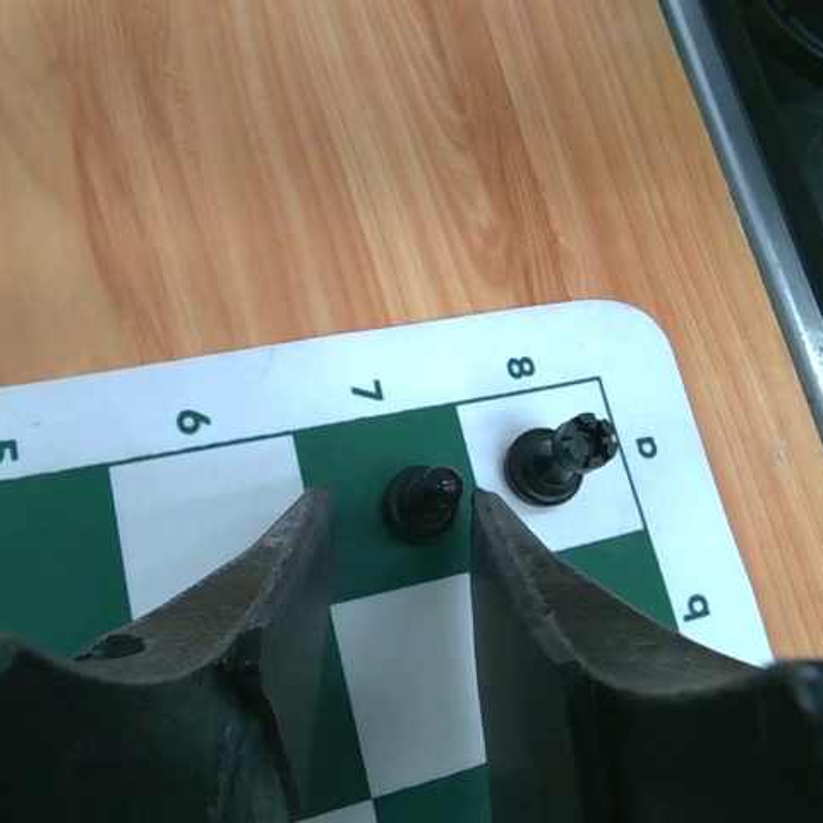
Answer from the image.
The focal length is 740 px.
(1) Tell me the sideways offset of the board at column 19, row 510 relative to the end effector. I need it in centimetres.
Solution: Approximately 7.3 centimetres to the left.
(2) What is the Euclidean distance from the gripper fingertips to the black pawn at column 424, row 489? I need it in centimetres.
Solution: 0.7 centimetres away.
